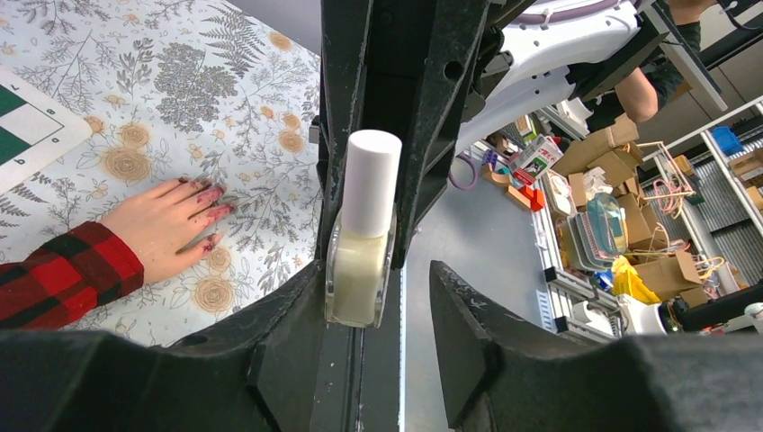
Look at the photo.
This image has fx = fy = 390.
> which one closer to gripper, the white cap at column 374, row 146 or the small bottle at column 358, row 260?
small bottle
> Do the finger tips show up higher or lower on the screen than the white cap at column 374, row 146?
lower
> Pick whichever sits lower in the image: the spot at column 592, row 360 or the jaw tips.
the spot at column 592, row 360
